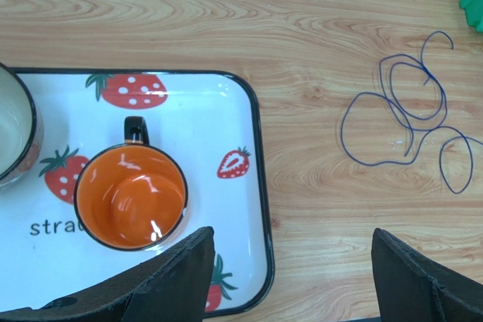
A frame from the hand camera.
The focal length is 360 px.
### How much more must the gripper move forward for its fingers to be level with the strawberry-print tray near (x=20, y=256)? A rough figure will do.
9 centimeters

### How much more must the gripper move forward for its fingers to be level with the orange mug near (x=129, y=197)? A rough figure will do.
15 centimeters

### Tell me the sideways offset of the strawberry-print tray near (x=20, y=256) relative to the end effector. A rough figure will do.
26 centimeters left

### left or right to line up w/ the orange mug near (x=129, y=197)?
Left

